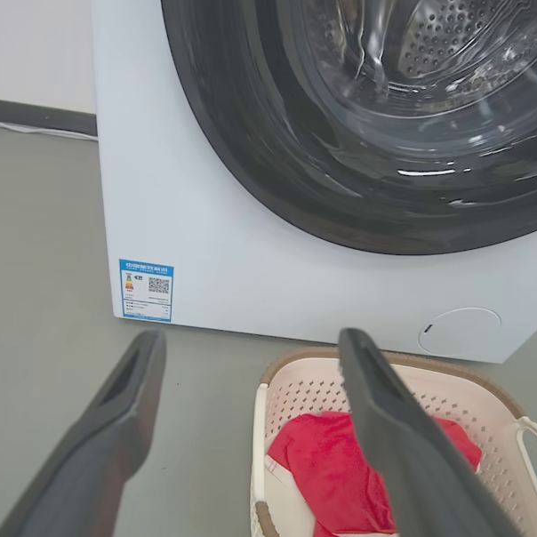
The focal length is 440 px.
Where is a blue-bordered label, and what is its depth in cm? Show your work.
Pixel: (143, 278)
Opposite edges: (121, 289), (172, 292)
Size in pixels = sqrt((172 - 121)**2 + (292 - 289)**2) = 51 px
Actual size ~ 8.1 cm
Depth = focal length * actual size / size in pixels = 440 * 8.1 / 51 = 69.9 cm
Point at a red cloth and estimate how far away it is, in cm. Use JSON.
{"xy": [314, 449], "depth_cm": 57.1}
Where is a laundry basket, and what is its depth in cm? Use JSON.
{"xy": [301, 382], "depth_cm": 55.4}
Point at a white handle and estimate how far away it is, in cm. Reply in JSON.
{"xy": [262, 389], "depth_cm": 46.9}
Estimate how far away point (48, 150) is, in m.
1.10
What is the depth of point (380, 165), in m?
0.48
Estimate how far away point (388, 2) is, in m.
0.41
